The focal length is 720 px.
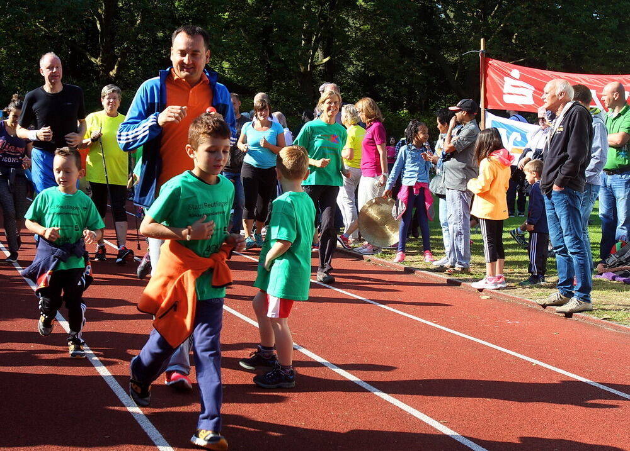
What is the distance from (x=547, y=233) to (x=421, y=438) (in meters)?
5.57

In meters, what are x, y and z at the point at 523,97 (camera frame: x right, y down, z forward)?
(3.97, -2.44, 13.80)

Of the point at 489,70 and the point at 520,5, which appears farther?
the point at 520,5

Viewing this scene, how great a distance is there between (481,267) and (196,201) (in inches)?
273

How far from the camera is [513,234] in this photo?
12016 mm

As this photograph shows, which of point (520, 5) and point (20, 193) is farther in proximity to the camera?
point (520, 5)

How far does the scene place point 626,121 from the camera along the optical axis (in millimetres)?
9258

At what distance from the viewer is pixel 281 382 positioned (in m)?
4.94

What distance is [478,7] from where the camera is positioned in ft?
114

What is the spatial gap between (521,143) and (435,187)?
12.3 ft

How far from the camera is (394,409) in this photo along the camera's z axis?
4676 millimetres

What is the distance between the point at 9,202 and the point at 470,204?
19.8ft

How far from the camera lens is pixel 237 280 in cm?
891

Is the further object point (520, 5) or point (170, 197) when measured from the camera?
point (520, 5)

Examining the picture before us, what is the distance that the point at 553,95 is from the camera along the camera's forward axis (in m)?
7.57

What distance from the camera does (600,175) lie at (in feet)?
29.8

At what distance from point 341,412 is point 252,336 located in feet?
6.17

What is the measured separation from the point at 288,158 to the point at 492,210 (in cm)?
423

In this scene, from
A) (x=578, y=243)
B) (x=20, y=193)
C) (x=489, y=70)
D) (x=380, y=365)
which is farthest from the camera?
(x=489, y=70)

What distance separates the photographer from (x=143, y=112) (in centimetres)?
467

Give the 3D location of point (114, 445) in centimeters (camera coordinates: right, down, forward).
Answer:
(-108, 118, 390)

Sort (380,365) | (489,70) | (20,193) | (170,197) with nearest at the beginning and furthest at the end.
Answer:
(170,197) < (380,365) < (20,193) < (489,70)

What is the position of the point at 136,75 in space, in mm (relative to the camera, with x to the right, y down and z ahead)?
(-7055, -5948, 28594)
